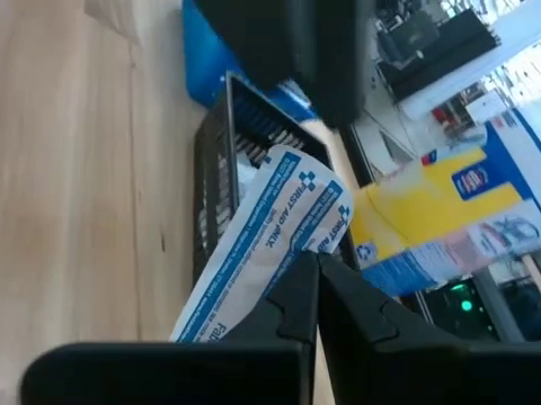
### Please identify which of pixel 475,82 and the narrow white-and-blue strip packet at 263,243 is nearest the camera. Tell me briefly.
The narrow white-and-blue strip packet at 263,243, I think.

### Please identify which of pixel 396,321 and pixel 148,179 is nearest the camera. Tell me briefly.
Pixel 396,321, I think.

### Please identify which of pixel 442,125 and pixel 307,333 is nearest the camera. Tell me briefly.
Pixel 307,333, I think.

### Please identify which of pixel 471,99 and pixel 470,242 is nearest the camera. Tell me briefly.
Pixel 470,242, I think.

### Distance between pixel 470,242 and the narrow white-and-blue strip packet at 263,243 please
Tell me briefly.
That's roughly 202 millimeters.

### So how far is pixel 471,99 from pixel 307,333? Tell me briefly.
It's about 5682 millimeters.

